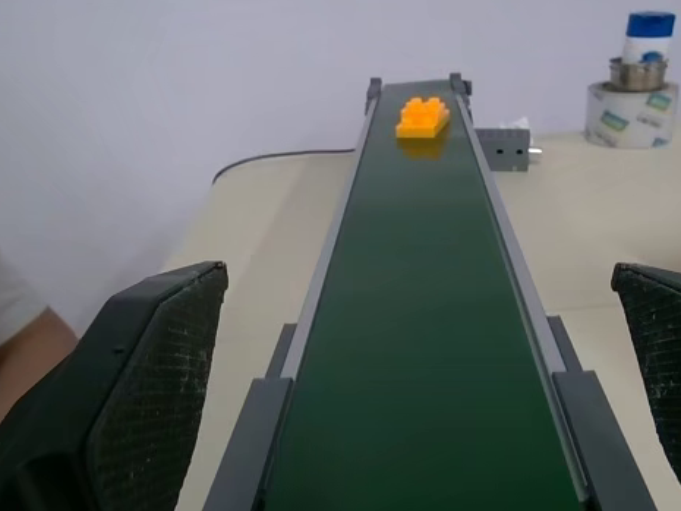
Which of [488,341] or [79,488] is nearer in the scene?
[79,488]

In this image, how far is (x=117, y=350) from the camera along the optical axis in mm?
71

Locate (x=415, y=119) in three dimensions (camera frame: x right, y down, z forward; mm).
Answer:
(59, -108, 454)

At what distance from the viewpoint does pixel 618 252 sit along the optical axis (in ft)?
1.30

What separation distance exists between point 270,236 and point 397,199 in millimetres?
206

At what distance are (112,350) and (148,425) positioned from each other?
0.033ft

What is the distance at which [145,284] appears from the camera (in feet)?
0.29

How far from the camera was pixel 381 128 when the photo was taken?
0.47 metres

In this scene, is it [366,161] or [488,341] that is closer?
[488,341]

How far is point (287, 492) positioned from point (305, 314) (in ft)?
0.27

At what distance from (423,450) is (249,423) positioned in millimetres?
46

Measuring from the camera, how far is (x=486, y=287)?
0.21 metres

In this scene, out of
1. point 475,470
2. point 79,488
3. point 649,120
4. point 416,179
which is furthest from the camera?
point 649,120

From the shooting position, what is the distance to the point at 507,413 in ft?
0.51

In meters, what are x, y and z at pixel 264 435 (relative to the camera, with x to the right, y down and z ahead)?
(-0.019, 0.046, 0.151)

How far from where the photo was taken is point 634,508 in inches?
4.62

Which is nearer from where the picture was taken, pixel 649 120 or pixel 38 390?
pixel 38 390

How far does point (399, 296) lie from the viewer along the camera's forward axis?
21.6 centimetres

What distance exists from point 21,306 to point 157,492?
0.63 m

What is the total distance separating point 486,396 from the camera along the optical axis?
161 millimetres

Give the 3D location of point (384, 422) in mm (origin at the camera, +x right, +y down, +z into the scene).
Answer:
(12, 44, 154)

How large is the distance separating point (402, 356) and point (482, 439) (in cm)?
4.2

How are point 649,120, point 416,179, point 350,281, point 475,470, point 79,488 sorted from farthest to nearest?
point 649,120 > point 416,179 > point 350,281 > point 475,470 > point 79,488
